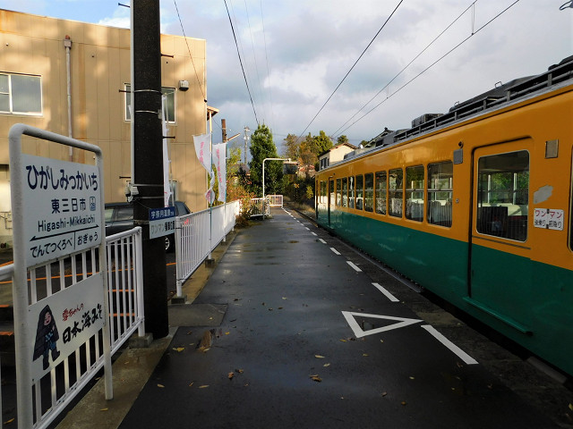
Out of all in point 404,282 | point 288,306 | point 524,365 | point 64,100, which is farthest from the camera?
point 64,100

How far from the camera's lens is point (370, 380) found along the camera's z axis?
380 cm

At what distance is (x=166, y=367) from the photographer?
4.09 meters

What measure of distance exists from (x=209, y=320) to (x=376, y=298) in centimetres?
282

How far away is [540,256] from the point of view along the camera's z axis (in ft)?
12.3

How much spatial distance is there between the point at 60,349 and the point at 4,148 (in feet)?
50.4

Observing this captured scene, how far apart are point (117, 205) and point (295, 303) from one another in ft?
24.0

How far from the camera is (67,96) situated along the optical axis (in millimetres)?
15281

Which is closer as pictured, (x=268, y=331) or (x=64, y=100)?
(x=268, y=331)

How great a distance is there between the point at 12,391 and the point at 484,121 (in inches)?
234

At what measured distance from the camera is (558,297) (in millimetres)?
3488

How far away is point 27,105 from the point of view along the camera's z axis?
592 inches

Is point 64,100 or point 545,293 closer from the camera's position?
point 545,293

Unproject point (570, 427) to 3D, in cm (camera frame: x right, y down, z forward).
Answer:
(211, 159, 299)

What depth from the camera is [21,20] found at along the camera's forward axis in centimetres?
1451

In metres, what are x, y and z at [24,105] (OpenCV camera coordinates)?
(-9.78, -4.10, 15.03)

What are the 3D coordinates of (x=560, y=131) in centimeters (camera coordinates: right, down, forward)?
(241, -73, 355)

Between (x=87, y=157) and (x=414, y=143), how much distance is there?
1274cm

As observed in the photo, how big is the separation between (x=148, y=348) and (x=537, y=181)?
4.42 m

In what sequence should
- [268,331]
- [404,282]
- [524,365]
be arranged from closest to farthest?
[524,365], [268,331], [404,282]

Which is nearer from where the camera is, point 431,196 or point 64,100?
point 431,196

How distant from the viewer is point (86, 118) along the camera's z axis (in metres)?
15.7

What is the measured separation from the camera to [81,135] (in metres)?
15.7
